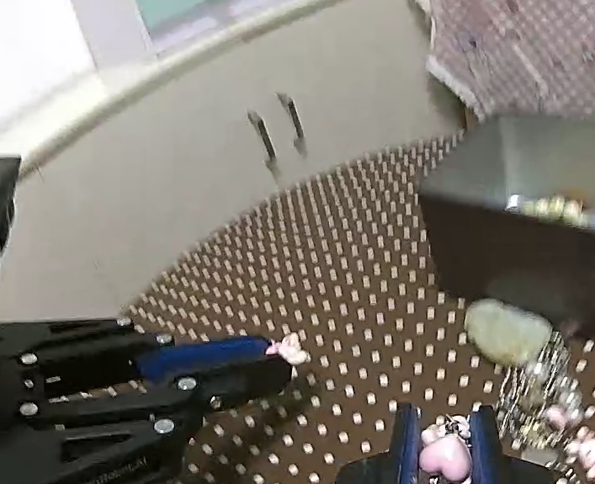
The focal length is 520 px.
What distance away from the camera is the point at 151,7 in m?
0.791

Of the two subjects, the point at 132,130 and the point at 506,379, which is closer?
the point at 506,379

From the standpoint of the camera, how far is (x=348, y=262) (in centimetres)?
31.8

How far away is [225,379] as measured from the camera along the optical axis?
7.88 inches

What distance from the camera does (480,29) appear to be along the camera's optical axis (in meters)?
0.975

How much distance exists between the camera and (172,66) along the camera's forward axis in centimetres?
74.8

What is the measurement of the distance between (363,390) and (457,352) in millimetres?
48

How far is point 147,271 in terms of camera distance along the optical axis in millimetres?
807

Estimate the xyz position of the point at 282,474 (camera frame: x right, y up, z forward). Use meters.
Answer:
(-0.011, -0.100, 0.213)

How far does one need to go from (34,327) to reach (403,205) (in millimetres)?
242

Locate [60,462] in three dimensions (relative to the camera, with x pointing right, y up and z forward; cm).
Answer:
(-7.7, -6.3, 13.8)

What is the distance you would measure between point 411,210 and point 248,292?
4.65 inches

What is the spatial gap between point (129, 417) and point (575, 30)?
3.102ft

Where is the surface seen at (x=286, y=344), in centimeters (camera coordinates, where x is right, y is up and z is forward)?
(-0.6, -4.5, 23.0)

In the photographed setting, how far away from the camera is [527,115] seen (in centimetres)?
26.2

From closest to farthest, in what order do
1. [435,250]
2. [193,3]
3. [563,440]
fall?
[563,440], [435,250], [193,3]

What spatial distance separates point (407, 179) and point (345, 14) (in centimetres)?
65.6

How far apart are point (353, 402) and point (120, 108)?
0.625 metres

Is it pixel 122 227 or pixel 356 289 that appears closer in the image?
pixel 356 289

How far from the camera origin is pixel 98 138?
0.704 m

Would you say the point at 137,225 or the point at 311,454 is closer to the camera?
the point at 311,454

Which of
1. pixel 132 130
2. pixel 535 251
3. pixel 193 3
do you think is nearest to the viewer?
pixel 535 251

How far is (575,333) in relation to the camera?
211 mm
